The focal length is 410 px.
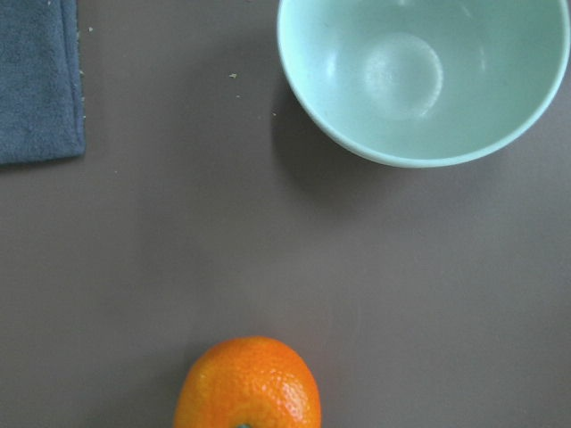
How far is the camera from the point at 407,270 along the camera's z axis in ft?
0.777

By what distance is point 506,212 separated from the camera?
0.237m

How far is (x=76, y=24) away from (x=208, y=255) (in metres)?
0.171

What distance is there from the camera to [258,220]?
0.801 ft

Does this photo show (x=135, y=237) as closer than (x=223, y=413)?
No

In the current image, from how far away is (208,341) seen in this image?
23.8 cm

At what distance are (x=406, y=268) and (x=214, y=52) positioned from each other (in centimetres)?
17.6

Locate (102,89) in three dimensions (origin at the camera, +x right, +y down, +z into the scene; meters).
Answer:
(-0.116, -0.077, 0.258)

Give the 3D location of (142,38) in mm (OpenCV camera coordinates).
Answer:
(-91, -110, 260)

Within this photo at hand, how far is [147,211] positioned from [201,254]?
4.2 centimetres

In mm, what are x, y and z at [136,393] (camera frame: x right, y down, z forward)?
(-86, 104, 236)

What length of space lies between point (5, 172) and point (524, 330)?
322 millimetres

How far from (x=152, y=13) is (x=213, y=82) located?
6.2 centimetres

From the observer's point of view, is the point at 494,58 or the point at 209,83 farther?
the point at 209,83

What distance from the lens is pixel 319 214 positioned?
0.243 m

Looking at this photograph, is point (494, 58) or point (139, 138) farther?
point (139, 138)

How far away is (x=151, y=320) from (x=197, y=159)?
0.099 meters

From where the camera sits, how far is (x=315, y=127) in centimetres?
24.8

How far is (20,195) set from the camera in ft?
0.832

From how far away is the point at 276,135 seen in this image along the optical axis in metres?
0.249

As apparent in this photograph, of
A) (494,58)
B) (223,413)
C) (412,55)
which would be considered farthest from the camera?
(412,55)

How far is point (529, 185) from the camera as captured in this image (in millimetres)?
238

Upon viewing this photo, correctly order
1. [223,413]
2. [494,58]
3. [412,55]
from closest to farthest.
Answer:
[223,413], [494,58], [412,55]
